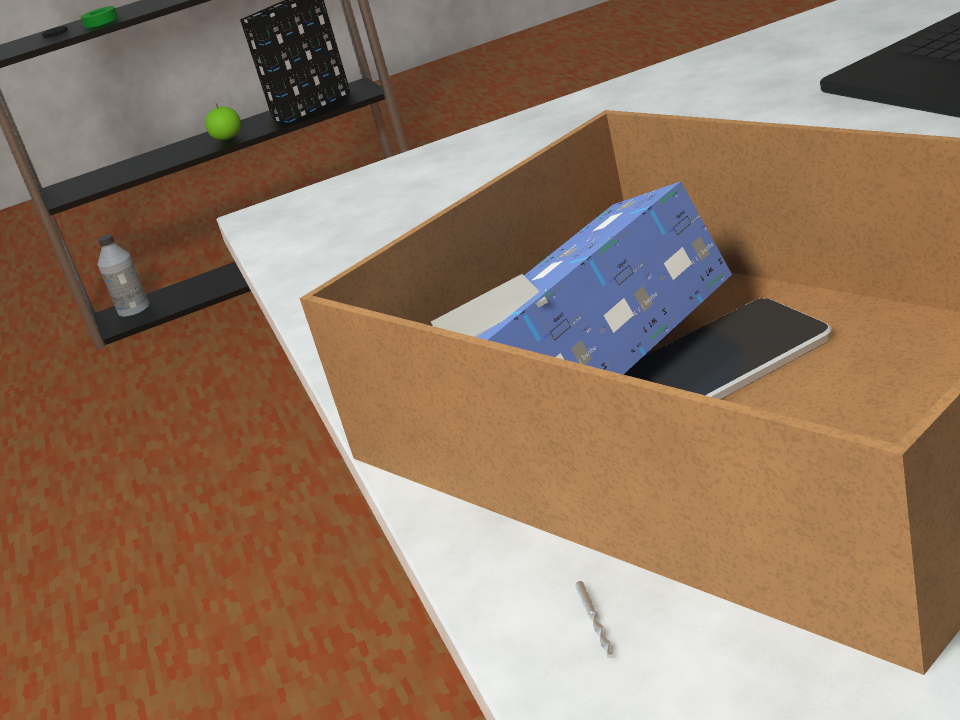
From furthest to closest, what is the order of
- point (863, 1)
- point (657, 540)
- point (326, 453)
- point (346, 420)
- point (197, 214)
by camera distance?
point (197, 214) > point (326, 453) > point (863, 1) > point (346, 420) > point (657, 540)

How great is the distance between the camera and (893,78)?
46.93 inches

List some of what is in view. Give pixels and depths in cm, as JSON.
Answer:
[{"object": "tile", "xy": [489, 308], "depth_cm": 81.1}]

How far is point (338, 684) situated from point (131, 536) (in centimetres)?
56.8

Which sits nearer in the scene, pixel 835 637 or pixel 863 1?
pixel 835 637

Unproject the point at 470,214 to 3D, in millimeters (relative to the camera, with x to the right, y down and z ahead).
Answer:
(-6, -98, 889)

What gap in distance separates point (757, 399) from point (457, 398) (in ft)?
0.636

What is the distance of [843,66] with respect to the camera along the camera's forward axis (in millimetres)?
1284

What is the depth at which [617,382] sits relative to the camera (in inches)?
25.01

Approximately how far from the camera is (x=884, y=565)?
57.1 cm

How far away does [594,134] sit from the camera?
3.155 feet

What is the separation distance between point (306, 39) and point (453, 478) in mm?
2066

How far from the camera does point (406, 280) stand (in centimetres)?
85.9

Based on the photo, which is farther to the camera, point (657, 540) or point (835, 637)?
point (657, 540)

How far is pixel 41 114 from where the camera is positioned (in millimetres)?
3660

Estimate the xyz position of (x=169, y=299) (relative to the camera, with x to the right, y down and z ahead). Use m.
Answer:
(-0.663, -0.129, 2.824)

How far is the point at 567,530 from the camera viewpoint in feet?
2.396

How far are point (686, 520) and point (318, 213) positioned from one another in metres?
0.706
